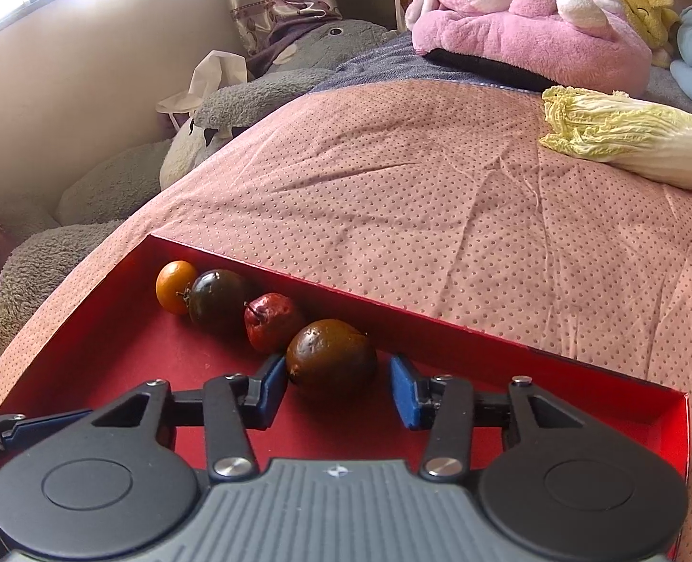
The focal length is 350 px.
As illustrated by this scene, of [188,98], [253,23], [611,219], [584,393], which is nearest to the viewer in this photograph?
[584,393]

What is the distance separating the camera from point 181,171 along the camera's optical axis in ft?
2.51

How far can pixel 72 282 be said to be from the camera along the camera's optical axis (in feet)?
0.88

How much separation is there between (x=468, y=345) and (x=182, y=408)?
119 mm

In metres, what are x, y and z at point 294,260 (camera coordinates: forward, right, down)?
(0.232, -0.034, -0.013)

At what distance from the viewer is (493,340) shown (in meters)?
0.14

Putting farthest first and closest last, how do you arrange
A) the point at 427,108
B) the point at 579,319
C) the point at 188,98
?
the point at 188,98, the point at 427,108, the point at 579,319

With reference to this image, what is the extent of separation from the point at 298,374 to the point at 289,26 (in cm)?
130.2

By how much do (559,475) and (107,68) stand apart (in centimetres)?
130.9

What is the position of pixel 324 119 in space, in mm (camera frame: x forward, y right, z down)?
(344, -21, -167)

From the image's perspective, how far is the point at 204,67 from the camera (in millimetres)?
868

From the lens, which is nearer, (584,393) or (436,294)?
(584,393)

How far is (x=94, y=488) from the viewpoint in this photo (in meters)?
0.04

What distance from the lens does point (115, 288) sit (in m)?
0.20

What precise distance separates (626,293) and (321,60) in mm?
1055

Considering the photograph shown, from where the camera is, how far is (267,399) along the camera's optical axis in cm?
10.1

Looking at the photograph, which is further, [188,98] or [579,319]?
[188,98]

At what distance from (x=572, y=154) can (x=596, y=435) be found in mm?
306

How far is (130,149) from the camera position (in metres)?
0.89

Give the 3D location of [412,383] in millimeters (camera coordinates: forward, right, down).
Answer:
(104, 20, 31)

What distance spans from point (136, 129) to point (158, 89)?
6.43 inches

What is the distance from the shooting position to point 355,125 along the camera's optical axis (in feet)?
1.06

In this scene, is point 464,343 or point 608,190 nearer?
point 464,343
